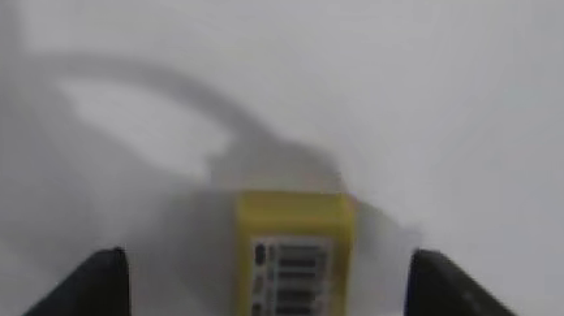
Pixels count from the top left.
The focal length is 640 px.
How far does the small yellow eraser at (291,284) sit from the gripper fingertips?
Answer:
0.7 cm.
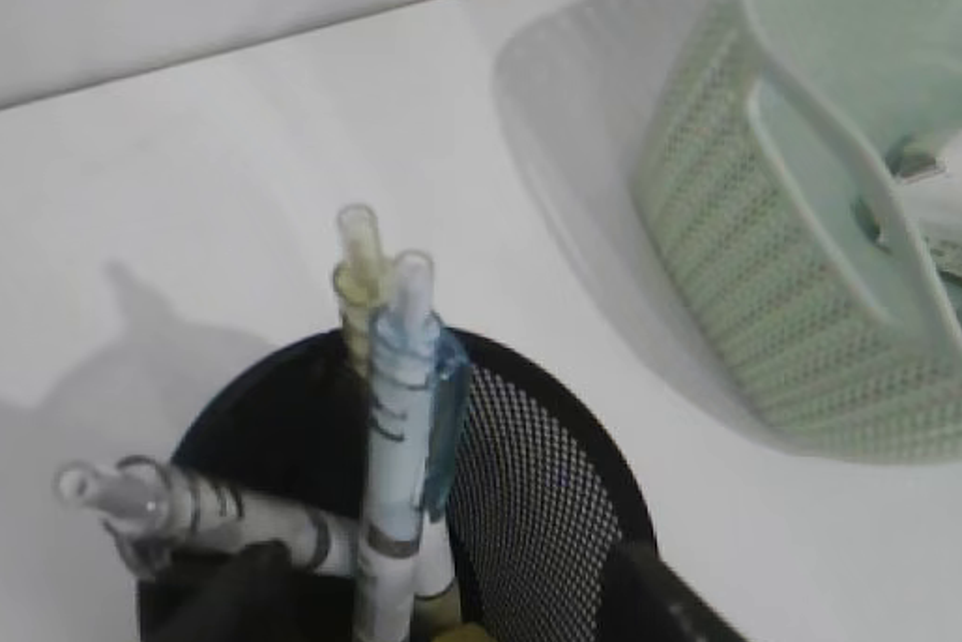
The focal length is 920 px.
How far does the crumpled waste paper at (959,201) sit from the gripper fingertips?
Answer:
26.9 cm.
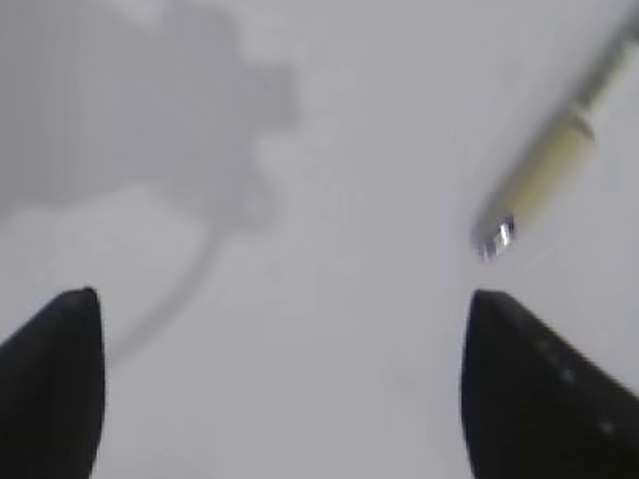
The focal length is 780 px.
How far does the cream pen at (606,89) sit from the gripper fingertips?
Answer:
18.0 cm.
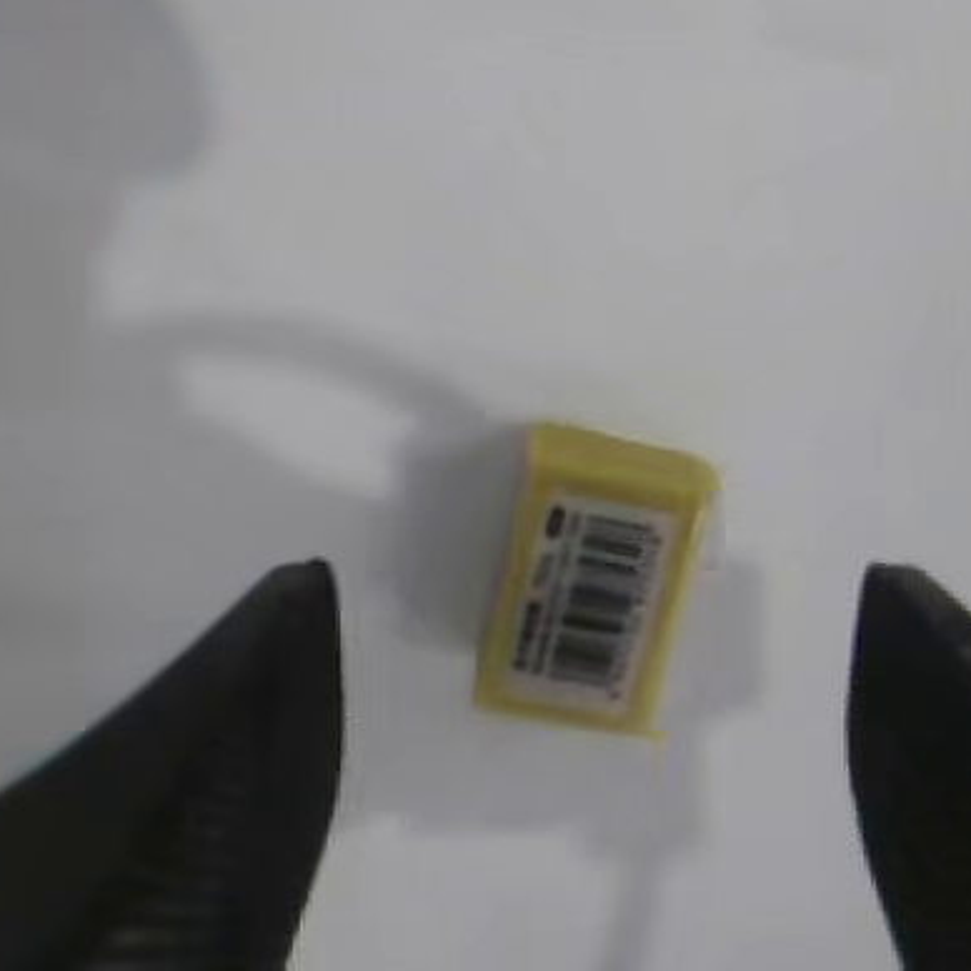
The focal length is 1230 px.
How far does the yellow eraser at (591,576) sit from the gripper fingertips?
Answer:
2.1 cm.
